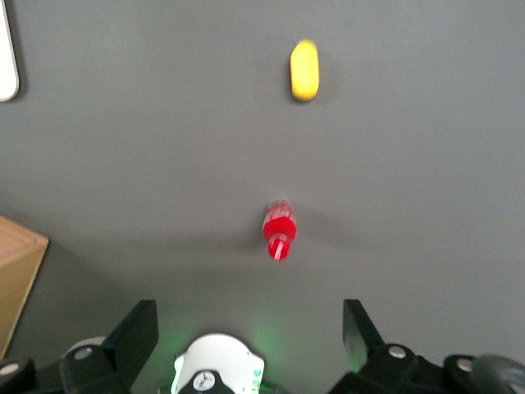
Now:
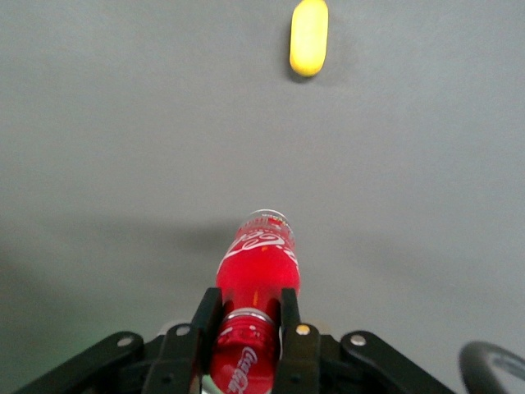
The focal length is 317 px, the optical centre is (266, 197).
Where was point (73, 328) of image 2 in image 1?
hidden
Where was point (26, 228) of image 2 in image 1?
[100, 242]
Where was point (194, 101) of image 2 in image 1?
[221, 129]
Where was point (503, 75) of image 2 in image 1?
[462, 79]
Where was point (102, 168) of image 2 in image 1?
[155, 189]
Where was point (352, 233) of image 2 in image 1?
[357, 218]
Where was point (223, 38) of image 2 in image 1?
[238, 78]
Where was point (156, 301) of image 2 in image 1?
[206, 290]
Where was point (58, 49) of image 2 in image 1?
[114, 102]
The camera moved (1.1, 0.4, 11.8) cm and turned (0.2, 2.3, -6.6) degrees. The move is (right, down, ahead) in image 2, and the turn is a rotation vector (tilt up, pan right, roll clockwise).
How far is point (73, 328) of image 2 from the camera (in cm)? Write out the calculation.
Same point in image 1: hidden, so can't triangulate
Depth by eye ≈ 50.9 cm
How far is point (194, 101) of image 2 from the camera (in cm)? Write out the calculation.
Same point in image 1: (221, 129)
Lens distortion: small
Corrected for the turn = (221, 129) rotated by (-0.2, -2.3, 6.6) degrees = (216, 124)
Shift in y = 124 - 101 = 23 px
Pixels from centre = 124 - 197 = -73 px
Depth = (focal length · move down - pixels from centre · move ahead) / shift = (317 · 0.4 - (-73) · 11.8) / 23 = (126.8 - (-861.4)) / 23 = 988.2 / 23 = 43.0 cm
